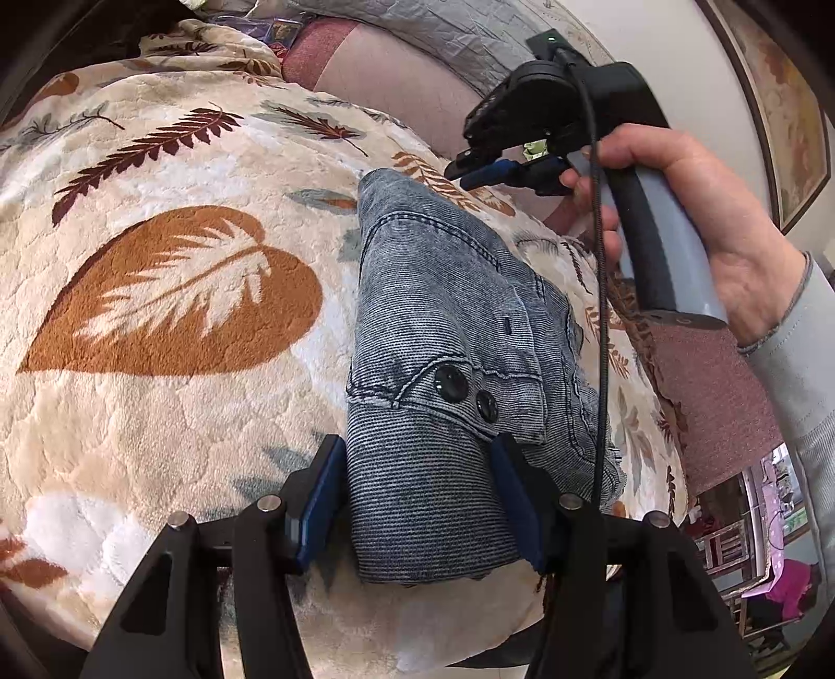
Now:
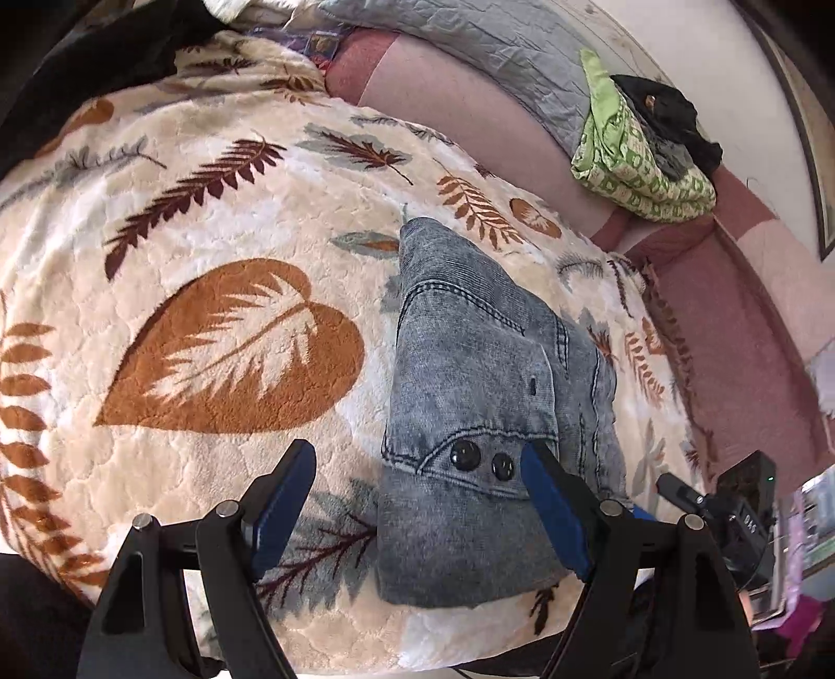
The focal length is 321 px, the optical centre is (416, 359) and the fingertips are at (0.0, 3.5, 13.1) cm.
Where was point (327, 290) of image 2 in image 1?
[282, 236]
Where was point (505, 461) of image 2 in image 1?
[490, 400]
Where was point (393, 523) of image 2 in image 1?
[367, 473]
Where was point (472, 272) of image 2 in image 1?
[440, 204]
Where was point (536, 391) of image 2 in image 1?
[512, 330]
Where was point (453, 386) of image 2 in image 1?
[429, 308]
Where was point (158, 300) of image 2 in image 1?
[101, 241]
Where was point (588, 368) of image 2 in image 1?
[561, 312]
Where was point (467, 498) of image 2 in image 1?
[457, 435]
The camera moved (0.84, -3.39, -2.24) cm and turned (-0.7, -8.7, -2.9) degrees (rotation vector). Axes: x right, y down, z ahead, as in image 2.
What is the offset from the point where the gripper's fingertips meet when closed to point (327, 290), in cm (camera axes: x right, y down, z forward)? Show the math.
Same point in image 1: (282, 236)
Lens distortion: too large to triangulate
Depth ≈ 20.5 cm
Right of the camera ≈ -5.9 cm
Down from the camera ≈ -4.6 cm
From the fingertips = (right, down, depth) − fingertips = (-5.9, -4.6, 20.5) − (0.0, 3.5, 13.1) = (-5.9, -8.1, 7.4) cm
Would closing now pinch that exact spot? no
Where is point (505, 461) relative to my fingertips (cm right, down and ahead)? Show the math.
Same point in image 1: (490, 400)
Lens distortion: too large to triangulate
Depth ≈ 14.3 cm
Right of the camera ≈ 4.3 cm
Down from the camera ≈ 4.9 cm
From the fingertips = (right, down, depth) − fingertips = (4.3, 4.9, 14.3) − (0.0, 3.5, 13.1) = (4.3, 1.4, 1.2) cm
Would closing now pinch that exact spot? maybe
